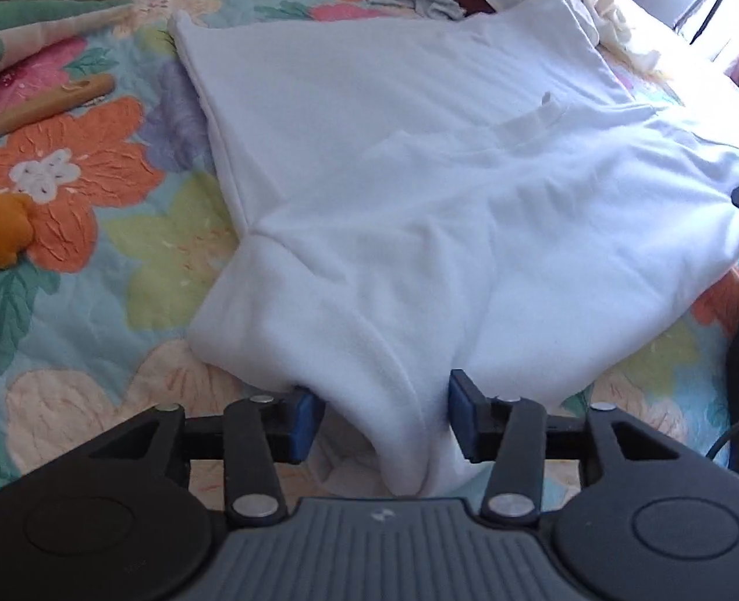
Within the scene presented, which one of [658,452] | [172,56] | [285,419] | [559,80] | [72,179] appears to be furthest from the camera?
[559,80]

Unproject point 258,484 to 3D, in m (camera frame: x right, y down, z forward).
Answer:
(-0.019, 0.032, 0.069)

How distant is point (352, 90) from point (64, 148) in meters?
0.231

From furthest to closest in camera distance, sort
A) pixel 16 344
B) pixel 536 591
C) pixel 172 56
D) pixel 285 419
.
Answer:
pixel 172 56 > pixel 16 344 > pixel 285 419 > pixel 536 591

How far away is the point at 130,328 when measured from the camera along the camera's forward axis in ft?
0.630

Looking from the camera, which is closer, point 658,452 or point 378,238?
point 658,452

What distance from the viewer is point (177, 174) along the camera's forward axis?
25.3cm

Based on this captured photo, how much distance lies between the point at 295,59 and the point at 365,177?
0.185 meters

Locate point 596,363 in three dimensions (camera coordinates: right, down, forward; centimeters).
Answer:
(11.0, 3.1, 18.9)

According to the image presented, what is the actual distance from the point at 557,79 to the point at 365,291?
40.8cm

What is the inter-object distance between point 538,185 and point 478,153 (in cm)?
5.5

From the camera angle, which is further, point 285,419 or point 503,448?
point 285,419

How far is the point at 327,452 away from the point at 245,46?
1.125ft

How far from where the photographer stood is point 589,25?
43.9cm

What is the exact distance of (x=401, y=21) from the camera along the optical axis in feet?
1.364

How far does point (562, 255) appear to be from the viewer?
0.226 metres

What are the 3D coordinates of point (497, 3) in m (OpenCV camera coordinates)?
(0.162, -0.378, 0.443)

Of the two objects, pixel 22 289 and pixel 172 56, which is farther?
pixel 172 56

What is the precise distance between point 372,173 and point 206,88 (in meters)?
0.144

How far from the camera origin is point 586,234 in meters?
0.238

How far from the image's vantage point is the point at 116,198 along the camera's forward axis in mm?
230

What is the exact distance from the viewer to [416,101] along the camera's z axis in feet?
1.091

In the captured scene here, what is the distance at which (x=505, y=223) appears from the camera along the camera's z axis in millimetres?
225
